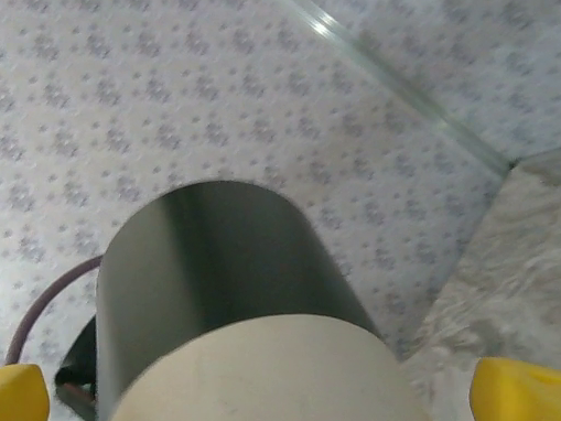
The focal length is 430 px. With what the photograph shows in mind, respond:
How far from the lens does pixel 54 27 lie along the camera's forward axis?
73.0cm

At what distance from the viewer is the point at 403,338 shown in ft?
2.68

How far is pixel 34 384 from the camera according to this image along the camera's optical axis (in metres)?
0.09

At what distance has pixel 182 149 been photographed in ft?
2.49

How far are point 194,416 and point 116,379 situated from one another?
2.6 cm

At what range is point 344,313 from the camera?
9.8 cm

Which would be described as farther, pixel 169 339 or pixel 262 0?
pixel 262 0

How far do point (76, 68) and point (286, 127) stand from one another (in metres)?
0.38

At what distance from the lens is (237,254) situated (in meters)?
0.11

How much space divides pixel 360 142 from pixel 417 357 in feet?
1.31

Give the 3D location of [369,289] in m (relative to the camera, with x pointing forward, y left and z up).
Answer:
(0.810, -0.165, -0.147)

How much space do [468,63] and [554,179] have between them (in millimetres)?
231

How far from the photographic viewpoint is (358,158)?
32.82 inches

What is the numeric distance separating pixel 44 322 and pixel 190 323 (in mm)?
709

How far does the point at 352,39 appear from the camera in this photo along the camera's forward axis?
32.62 inches

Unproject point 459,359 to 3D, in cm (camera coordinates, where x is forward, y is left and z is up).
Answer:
(62.4, -25.5, -21.4)

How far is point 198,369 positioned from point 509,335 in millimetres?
601

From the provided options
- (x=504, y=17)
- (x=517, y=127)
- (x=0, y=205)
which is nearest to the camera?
(x=504, y=17)

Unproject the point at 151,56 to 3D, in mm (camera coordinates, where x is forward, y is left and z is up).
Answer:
(764, 232, 276)

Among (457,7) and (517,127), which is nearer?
(457,7)

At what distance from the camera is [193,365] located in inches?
3.14

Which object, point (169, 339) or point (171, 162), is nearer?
point (169, 339)

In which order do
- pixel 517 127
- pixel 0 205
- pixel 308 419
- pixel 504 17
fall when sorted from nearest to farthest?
1. pixel 308 419
2. pixel 504 17
3. pixel 0 205
4. pixel 517 127
